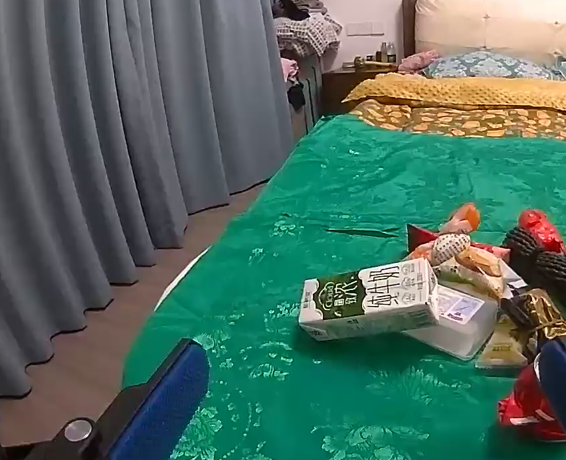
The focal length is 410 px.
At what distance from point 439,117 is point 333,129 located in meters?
0.384

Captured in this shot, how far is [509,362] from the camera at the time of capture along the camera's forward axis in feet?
0.923

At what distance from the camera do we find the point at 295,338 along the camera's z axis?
1.246 ft

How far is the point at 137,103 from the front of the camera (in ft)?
4.480

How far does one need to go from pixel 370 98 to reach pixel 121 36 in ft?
2.975

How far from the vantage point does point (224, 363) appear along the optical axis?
36.5cm

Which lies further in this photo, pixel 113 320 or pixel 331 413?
pixel 113 320

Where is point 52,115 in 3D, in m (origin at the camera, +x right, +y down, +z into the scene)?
(-0.719, -0.336, 1.063)

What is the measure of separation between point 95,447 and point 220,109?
1.868 meters

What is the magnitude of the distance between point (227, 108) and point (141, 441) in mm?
1866

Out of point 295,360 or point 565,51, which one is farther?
point 565,51

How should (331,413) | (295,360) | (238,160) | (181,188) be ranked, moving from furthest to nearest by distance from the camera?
(238,160)
(181,188)
(295,360)
(331,413)

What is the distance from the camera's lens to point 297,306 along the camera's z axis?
423 mm

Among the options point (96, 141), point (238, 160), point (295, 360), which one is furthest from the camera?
point (238, 160)

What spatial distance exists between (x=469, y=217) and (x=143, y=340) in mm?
369

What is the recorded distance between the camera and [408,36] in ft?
7.395

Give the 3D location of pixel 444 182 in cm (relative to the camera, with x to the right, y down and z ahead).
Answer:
(27.5, -8.3, 65.9)

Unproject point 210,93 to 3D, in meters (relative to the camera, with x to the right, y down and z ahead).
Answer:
(-0.344, -0.598, 1.734)

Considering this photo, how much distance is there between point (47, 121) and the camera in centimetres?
104.8

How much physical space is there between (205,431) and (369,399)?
0.136m

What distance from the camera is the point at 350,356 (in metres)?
0.346

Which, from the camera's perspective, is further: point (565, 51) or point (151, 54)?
point (565, 51)

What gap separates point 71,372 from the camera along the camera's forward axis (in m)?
1.068
